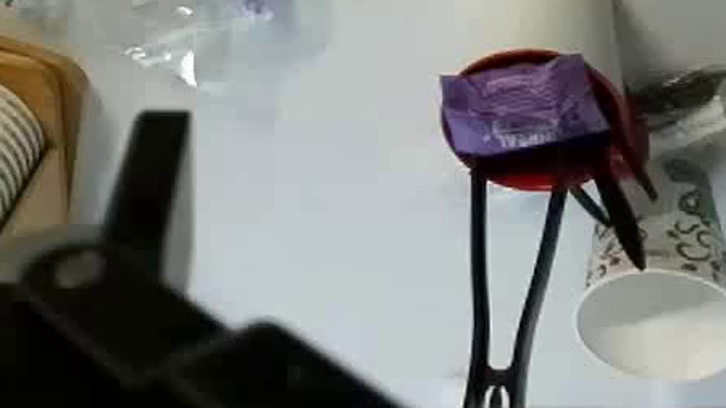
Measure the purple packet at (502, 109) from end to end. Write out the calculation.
True size ~ 7.0 cm
Opposite edges: (445, 120), (595, 93)
Size in pixels = sqrt((595 - 445)**2 + (120 - 93)**2) = 152 px
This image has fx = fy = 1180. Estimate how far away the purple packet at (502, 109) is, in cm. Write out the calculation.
Distance = focal length * true size / size in pixels = 1180 * 7.0 / 152 = 54.3 cm
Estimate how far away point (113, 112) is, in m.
0.777
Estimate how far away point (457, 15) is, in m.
0.668
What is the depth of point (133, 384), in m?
0.096
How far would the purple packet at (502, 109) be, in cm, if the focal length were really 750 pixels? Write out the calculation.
Distance = focal length * true size / size in pixels = 750 * 7.0 / 152 = 34.5 cm
